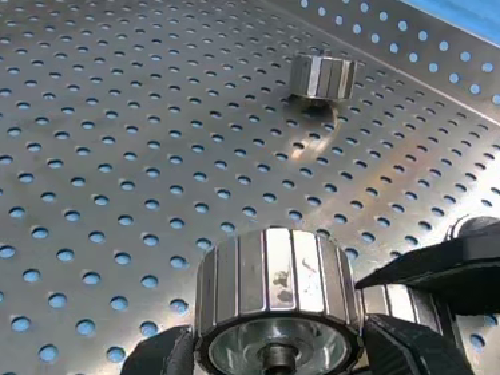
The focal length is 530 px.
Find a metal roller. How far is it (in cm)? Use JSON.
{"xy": [276, 308], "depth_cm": 9.0}
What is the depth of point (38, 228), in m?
0.208
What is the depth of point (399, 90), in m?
0.334
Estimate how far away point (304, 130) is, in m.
0.284
